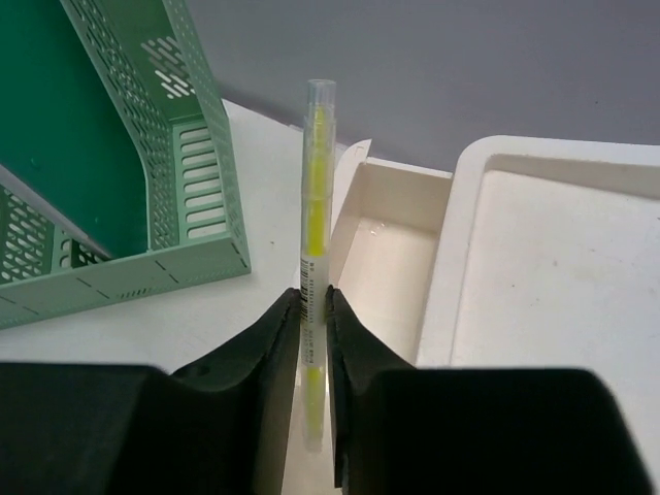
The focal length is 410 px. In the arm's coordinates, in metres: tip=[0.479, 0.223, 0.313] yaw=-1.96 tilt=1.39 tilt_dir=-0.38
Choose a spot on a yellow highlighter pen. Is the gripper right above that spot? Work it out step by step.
Yellow highlighter pen: pixel (318, 196)
Where the gripper would land: (313, 298)
Gap right in the image ≈ 0.004 m
Gap up in the image ≈ 0.018 m
Image right, in the arm's axes = (cos(yaw), sin(yaw)) = (cos(-1.96), sin(-1.96)) = (-0.379, -0.925)
Image up, in the arm's axes = (-sin(yaw), cos(yaw)) = (0.925, -0.379)
Move = gap right × image right + gap up × image up = 0.004 × (-0.379, -0.925) + 0.018 × (0.925, -0.379) = (0.015, -0.011) m
New position = tip + move = (0.479, 0.223) + (0.015, -0.011) = (0.494, 0.212) m
Length of the move = √(0.015² + (-0.011)²) = 0.019 m
Lined up (within 0.02 m)? 0.019 < 0.02, so yes
